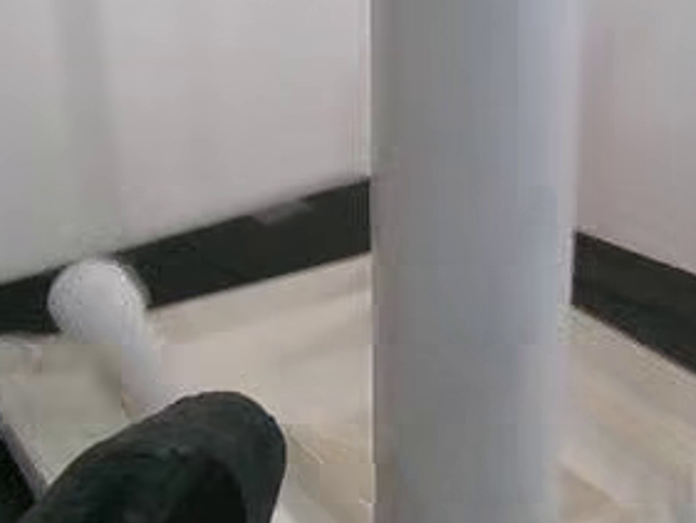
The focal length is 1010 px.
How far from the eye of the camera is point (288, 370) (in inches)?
23.17

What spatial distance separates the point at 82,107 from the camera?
707 millimetres

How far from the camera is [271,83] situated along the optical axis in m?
0.803

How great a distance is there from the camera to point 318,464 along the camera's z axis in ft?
1.685

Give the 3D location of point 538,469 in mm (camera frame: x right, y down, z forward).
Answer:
(21, 23, 110)

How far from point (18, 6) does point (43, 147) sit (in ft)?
0.297

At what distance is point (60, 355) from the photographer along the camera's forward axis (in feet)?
1.918

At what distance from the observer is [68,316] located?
548 mm

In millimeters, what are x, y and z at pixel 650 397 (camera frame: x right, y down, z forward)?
(177, 81, 573)

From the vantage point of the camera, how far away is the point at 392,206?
104 mm

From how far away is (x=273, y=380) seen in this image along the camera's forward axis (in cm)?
58.1

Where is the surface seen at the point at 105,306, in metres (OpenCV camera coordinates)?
(-0.121, 0.024, 0.542)

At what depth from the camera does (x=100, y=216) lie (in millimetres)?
745
